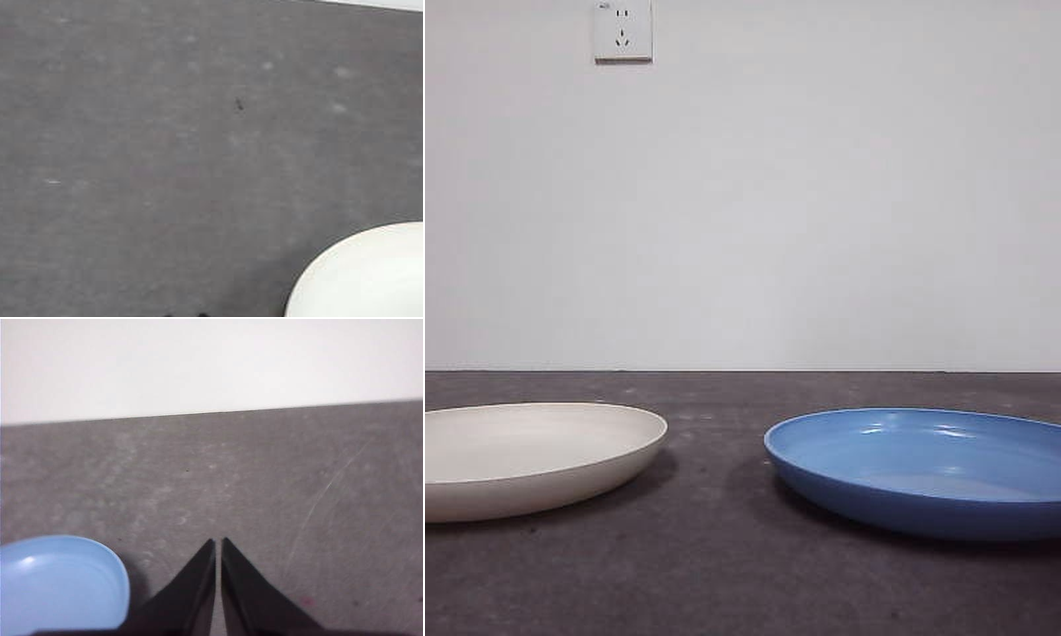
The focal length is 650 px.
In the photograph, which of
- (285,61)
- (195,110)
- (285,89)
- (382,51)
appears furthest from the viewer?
(382,51)

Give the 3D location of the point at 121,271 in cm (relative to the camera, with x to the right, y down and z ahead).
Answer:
(-4.4, 5.5, 31.6)

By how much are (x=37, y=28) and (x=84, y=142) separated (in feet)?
0.653

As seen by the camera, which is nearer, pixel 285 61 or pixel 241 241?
pixel 241 241

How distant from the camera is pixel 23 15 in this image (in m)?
0.594

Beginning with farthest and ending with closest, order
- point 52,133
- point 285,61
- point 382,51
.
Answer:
point 382,51
point 285,61
point 52,133

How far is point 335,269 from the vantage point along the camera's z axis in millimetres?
304

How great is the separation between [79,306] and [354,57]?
39.9 cm

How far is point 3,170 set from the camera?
1.236ft

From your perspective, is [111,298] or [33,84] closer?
[111,298]

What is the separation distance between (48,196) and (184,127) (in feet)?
0.402

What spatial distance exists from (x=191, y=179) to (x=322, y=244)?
88 mm

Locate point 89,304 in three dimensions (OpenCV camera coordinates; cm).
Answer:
(-5.5, 6.7, 29.4)

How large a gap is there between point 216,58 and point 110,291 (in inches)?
11.96

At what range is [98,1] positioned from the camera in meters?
0.645

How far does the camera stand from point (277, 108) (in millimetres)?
493

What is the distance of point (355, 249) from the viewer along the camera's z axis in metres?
0.316

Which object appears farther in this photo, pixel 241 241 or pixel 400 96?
pixel 400 96

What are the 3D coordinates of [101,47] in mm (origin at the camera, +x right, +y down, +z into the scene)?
(-93, -94, 553)

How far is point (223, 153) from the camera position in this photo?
42.5cm

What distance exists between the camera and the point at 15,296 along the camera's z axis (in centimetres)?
29.2

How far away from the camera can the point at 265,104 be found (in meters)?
0.495

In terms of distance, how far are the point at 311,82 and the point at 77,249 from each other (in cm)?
28.4
